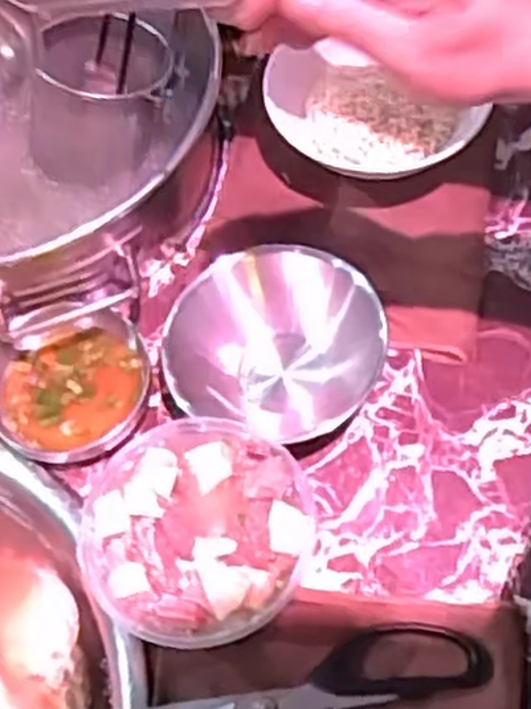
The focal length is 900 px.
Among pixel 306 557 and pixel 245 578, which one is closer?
pixel 245 578

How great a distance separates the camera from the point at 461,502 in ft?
1.978

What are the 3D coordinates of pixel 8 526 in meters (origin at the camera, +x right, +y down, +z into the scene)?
(-0.186, 0.125, 0.659)

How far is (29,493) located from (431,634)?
282 mm

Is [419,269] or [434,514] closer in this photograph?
[434,514]

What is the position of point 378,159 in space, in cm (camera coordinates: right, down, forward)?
(8.8, -15.2, 70.1)

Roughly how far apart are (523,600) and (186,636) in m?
0.218

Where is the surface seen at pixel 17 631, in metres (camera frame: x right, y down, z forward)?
(-0.171, 0.191, 0.628)

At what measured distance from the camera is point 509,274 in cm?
68.8

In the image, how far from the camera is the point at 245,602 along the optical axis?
510 millimetres

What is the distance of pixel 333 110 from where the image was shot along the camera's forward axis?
704 millimetres

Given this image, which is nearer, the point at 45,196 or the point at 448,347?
the point at 448,347

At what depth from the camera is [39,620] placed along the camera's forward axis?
0.628 meters

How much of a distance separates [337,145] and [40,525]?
36.4 centimetres

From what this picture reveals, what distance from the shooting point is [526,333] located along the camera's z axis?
0.659 m

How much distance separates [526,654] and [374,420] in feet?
0.591

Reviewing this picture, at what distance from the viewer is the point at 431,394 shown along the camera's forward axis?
646 millimetres

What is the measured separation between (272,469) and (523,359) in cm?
22.2

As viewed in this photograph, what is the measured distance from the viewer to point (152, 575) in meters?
0.522

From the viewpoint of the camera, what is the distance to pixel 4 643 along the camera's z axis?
628 mm

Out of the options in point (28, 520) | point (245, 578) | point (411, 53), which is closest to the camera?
point (411, 53)

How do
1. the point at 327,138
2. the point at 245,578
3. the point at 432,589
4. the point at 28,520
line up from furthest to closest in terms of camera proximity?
1. the point at 327,138
2. the point at 28,520
3. the point at 432,589
4. the point at 245,578

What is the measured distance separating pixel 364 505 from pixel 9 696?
0.872ft
